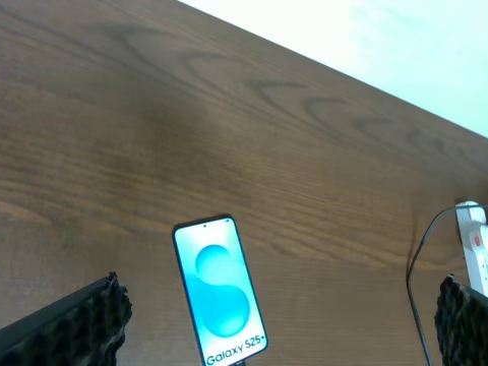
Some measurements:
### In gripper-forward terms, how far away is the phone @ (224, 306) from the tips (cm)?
19.7 cm

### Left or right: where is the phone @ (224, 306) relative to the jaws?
Left

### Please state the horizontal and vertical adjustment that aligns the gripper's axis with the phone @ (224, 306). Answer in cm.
Left by 6.8 cm, down by 21.1 cm

